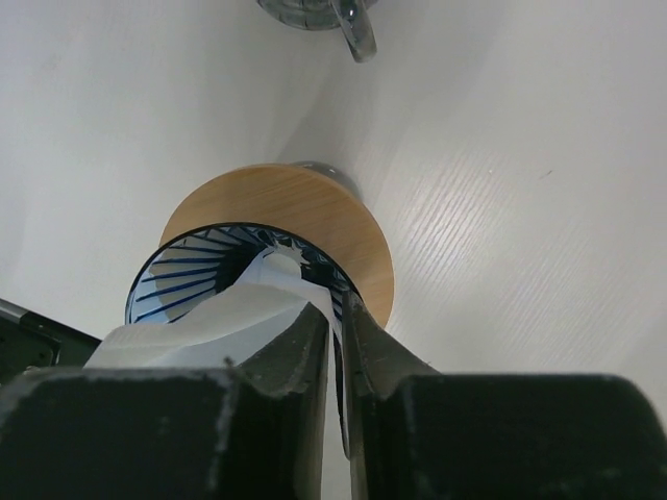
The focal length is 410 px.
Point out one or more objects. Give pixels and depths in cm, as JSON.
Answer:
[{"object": "ribbed dripper", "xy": [177, 276], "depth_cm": 16.7}, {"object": "white coffee filter", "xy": [235, 313], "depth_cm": 14.9}]

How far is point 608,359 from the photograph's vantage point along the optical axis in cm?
36.5

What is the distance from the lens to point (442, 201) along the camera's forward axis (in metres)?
0.326

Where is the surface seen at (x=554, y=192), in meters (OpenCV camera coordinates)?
(0.170, -0.048, 0.318)

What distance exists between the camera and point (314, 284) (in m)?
0.178

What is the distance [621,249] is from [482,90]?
0.176 metres

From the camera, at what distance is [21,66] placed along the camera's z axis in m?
0.310

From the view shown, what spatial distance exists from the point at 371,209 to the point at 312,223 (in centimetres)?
14.7

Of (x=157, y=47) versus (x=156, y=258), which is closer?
(x=156, y=258)

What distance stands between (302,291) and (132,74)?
0.812ft

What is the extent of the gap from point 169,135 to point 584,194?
1.084 ft

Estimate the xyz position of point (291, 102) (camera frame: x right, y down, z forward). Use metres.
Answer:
(-0.035, -0.114, 0.307)

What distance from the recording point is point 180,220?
0.199m

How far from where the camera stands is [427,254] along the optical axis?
34.2 centimetres

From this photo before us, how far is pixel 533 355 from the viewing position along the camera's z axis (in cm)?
36.8

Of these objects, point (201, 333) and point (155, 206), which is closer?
point (201, 333)

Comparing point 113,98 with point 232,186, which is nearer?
point 232,186

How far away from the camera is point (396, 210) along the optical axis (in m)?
0.331
